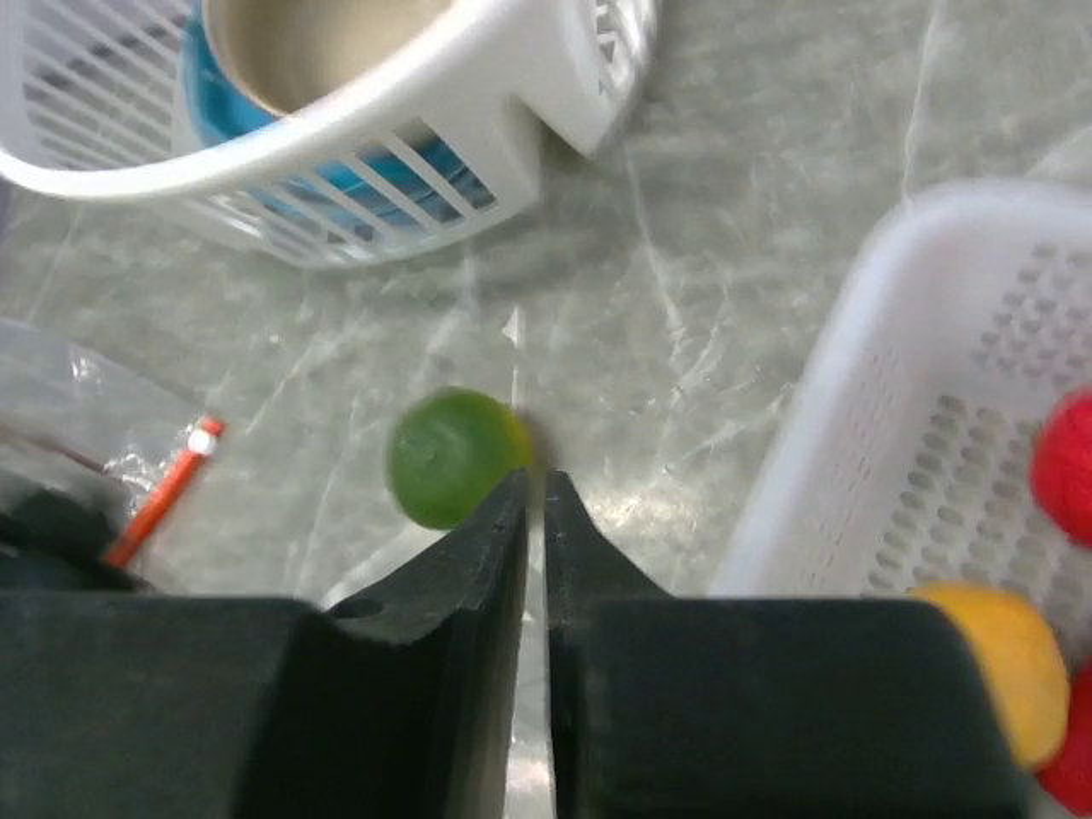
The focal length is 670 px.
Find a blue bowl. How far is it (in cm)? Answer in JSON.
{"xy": [226, 115], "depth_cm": 37.2}
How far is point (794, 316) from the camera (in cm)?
33.8
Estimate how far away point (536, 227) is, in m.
0.40
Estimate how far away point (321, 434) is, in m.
0.42
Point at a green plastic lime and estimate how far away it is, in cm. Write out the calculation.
Pixel: (456, 442)
Edges: (396, 497), (505, 407)
Size in pixels = sqrt((505 - 396)**2 + (497 - 407)**2) = 141 px
Actual size ~ 7.1 cm
Distance from the camera = focal length * actual size / size in pixels = 670 * 7.1 / 141 = 33.7 cm
